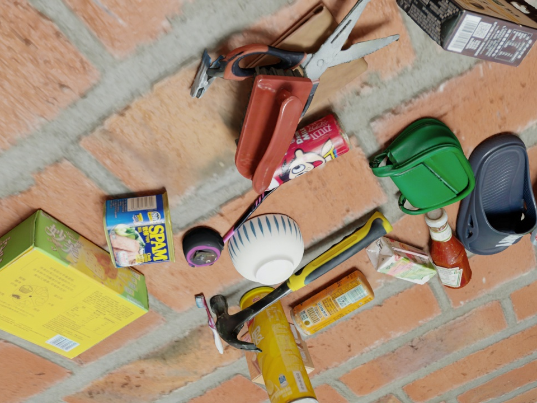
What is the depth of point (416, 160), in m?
0.698
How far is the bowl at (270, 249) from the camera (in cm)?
77.5
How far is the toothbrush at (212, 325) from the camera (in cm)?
91.2
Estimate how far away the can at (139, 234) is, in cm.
68.7
